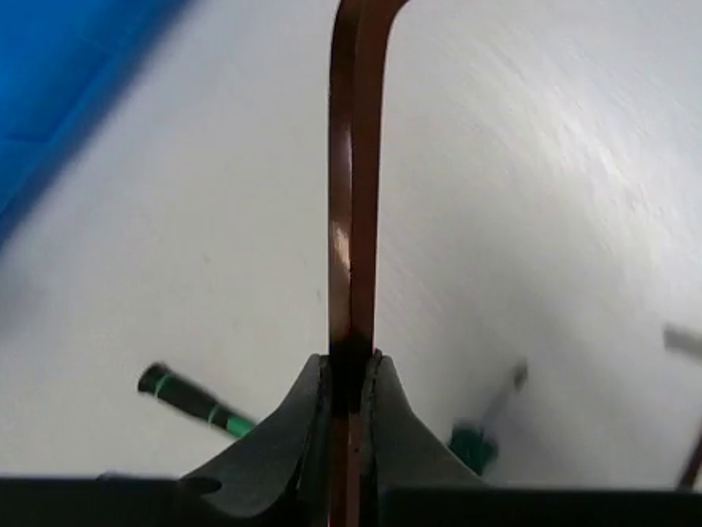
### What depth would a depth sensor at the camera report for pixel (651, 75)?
roughly 26.9 cm

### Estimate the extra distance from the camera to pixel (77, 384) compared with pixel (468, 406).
roughly 9.0 cm

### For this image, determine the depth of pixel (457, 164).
roughly 30.1 cm

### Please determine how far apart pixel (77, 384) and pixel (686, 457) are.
roughly 34.4 cm

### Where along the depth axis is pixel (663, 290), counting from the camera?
roughly 26.8 cm

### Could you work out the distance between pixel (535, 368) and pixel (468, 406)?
roughly 3.8 cm

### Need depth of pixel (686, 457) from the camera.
roughly 26.4 cm

